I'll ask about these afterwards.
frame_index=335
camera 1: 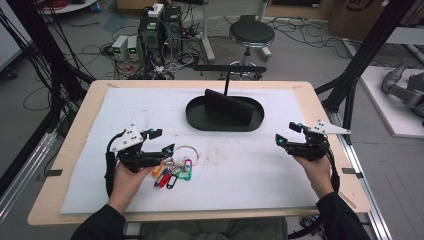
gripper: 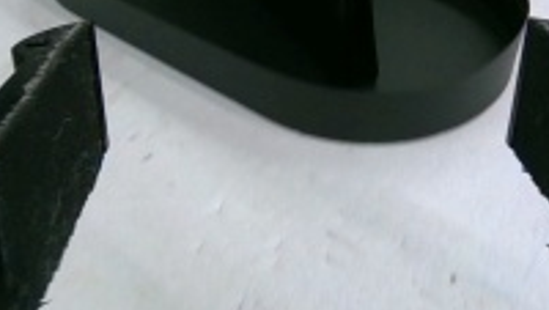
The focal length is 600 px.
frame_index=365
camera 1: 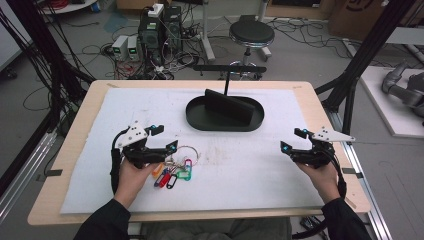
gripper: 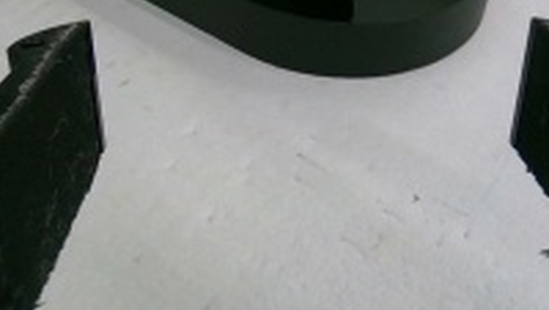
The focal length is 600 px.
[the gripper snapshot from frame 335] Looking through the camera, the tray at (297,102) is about 24.9 centimeters away.
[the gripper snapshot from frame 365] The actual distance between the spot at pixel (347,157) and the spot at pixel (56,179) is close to 15.2 centimeters.
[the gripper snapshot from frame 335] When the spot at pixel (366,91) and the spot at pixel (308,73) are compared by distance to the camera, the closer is the spot at pixel (366,91).
